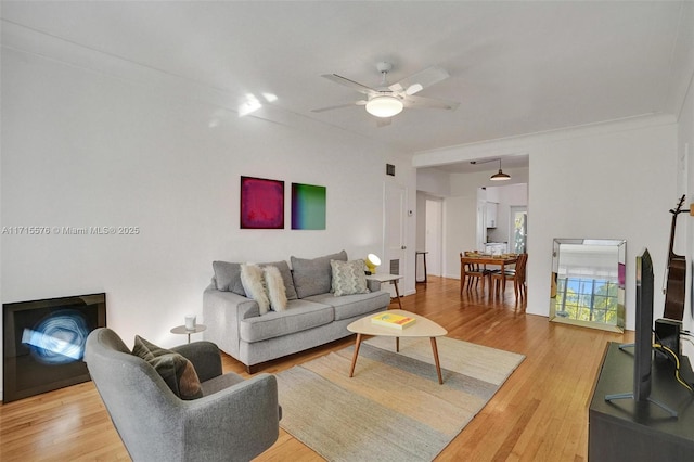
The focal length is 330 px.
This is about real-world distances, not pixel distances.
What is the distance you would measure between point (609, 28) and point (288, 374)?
3.74m

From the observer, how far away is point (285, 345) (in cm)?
322

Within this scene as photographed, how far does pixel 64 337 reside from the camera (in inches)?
108

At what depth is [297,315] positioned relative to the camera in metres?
3.29

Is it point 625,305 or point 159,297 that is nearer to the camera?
point 159,297

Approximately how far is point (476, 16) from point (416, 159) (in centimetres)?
423

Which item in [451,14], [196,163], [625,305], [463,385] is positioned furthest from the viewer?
[625,305]

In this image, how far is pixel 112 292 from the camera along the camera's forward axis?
2.99 m

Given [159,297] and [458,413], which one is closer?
[458,413]

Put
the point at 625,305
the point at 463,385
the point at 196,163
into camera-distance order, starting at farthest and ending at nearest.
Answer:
the point at 625,305, the point at 196,163, the point at 463,385

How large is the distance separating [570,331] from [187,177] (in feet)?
16.6

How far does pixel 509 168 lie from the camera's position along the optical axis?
26.1 ft

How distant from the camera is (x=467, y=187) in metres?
8.68

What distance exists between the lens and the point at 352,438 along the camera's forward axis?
2092 millimetres

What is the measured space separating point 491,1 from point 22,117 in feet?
11.5

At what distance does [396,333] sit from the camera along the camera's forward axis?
2.82m

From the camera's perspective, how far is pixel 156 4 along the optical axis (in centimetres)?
221

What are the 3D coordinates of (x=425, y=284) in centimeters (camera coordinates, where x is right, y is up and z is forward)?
(183, -125, 773)

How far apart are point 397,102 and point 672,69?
8.47 feet

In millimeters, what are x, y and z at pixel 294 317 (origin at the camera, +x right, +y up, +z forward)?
(-515, -845, 3246)

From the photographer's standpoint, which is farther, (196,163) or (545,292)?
(545,292)

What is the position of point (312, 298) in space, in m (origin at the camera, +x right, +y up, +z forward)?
(-0.41, -0.81, 3.97)

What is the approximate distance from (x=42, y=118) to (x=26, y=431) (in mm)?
2276
